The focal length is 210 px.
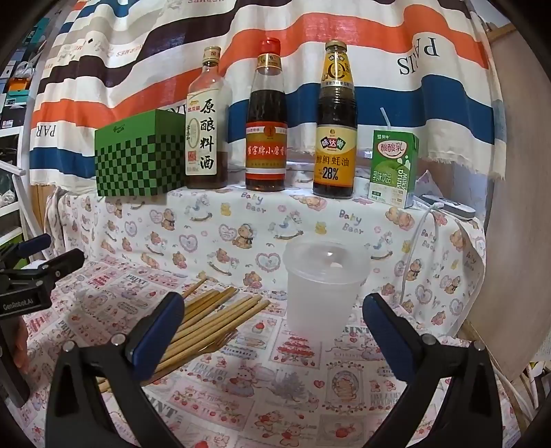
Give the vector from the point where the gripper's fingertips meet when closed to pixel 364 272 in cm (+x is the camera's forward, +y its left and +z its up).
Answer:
(6.6, -9.0, -0.3)

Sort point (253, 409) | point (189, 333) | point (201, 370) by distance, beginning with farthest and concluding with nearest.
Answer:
point (189, 333), point (201, 370), point (253, 409)

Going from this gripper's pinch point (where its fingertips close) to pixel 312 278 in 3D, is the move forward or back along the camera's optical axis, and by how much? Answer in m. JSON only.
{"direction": "forward", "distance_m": 0.057}

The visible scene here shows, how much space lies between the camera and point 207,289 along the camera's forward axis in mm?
306

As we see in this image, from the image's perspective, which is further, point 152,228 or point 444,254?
point 152,228

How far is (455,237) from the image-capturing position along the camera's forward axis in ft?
0.749

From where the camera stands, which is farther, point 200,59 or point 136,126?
point 200,59

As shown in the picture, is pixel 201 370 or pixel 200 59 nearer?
pixel 201 370

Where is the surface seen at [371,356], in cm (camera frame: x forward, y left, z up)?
(18.7, -10.9, -13.8)

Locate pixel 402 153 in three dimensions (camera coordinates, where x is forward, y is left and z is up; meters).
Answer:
(0.233, -0.174, 0.107)

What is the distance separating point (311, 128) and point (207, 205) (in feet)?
0.621

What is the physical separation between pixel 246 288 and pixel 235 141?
237 mm

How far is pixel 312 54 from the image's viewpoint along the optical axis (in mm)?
231

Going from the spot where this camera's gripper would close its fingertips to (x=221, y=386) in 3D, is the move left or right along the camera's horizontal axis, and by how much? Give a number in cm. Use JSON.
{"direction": "left", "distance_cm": 5.0}

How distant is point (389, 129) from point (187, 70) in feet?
1.275

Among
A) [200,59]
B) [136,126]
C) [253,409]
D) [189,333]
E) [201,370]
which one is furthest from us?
[200,59]

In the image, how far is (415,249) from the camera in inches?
10.10

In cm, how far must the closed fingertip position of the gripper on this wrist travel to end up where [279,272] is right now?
17.7

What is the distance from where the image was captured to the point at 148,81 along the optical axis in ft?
0.910

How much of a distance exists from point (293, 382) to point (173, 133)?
0.366 m

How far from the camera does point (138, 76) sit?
262 mm

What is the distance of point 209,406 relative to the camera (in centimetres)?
12.9

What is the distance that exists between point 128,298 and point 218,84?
0.355 m

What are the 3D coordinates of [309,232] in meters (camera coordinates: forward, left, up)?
(0.277, -0.047, 0.001)

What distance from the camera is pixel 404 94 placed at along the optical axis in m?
0.234

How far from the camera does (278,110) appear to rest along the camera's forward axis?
0.866 ft

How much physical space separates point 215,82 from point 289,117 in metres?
0.130
